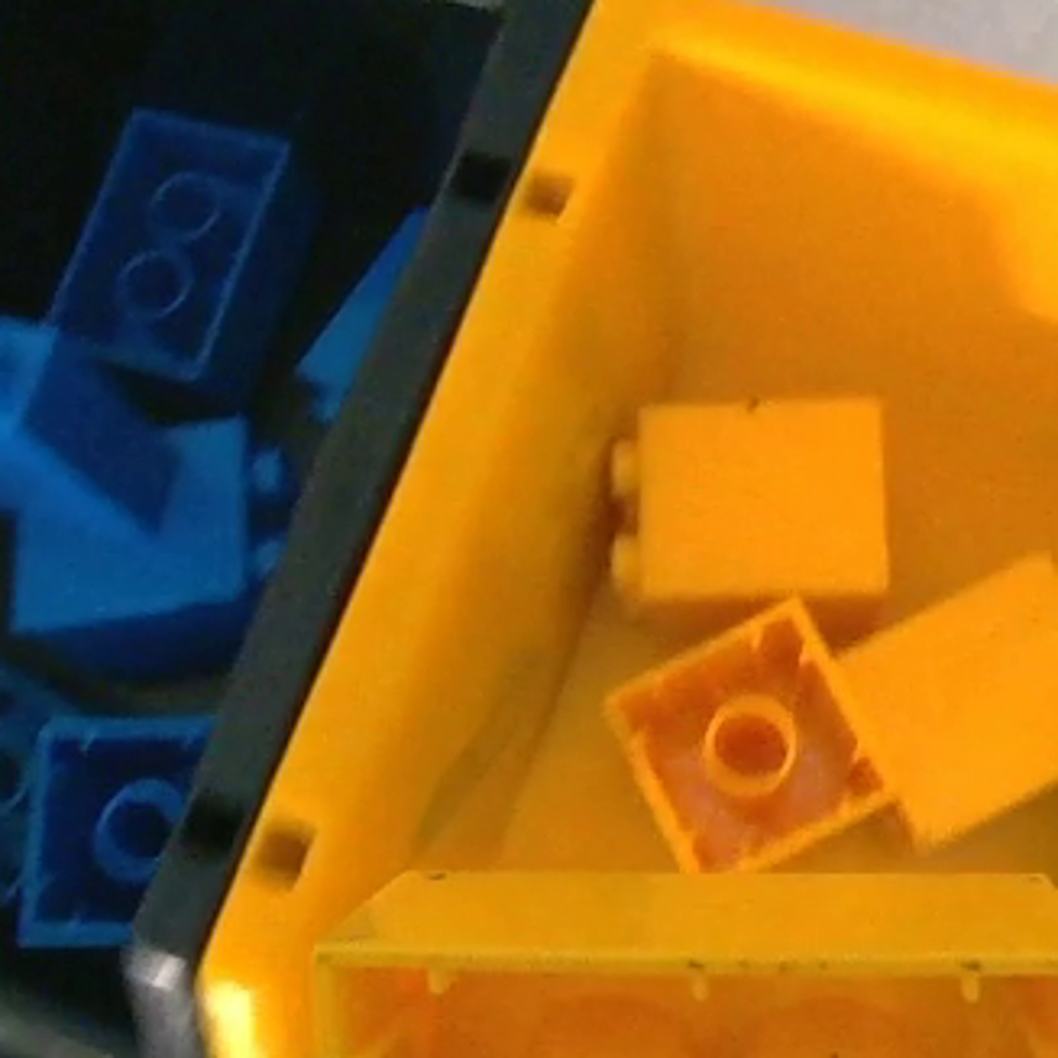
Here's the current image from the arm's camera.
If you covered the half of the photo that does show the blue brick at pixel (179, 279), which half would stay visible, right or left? Right.
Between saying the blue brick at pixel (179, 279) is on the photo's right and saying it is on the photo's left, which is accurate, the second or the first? The second.
